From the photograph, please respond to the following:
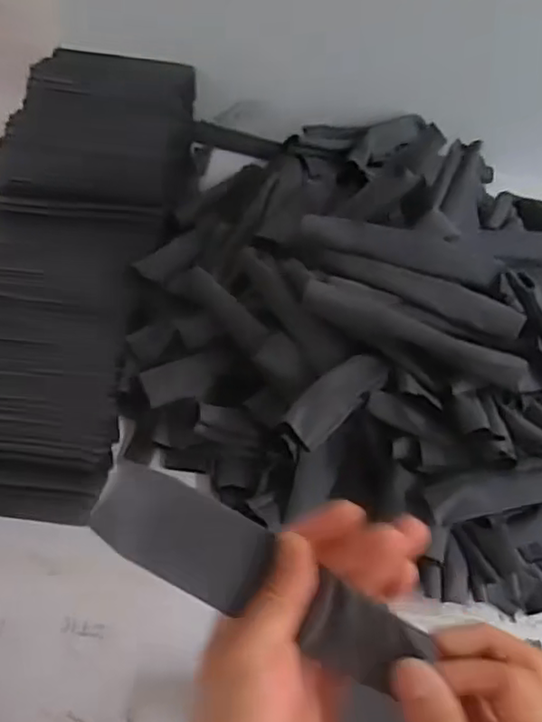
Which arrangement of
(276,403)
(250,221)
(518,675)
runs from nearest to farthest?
(518,675), (276,403), (250,221)

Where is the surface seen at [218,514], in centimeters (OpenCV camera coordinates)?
(-2.6, 7.7, 31.9)

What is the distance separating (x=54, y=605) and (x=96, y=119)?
564 mm

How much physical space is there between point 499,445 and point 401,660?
0.237 m

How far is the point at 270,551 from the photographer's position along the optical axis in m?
0.317

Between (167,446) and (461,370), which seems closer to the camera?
(461,370)

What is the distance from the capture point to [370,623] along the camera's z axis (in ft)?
0.995

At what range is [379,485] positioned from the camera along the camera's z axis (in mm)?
525

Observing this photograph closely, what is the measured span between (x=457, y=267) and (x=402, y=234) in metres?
0.061

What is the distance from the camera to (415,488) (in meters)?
0.508

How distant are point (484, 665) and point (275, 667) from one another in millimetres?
95

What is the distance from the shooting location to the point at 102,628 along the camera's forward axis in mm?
504

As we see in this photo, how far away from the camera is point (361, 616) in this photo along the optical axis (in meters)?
0.305

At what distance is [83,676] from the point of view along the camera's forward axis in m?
0.482

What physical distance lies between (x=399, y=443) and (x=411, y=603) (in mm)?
131

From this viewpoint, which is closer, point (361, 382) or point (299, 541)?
point (299, 541)

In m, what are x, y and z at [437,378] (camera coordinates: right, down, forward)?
(0.137, 0.015, 0.527)

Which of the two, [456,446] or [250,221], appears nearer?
[456,446]

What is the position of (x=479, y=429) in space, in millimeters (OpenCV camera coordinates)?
(163, 53, 500)

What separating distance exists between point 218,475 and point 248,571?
0.875ft

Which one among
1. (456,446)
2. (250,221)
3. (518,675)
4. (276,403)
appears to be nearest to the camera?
(518,675)

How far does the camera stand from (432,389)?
20.79 inches

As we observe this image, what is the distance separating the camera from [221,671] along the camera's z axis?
0.291 meters
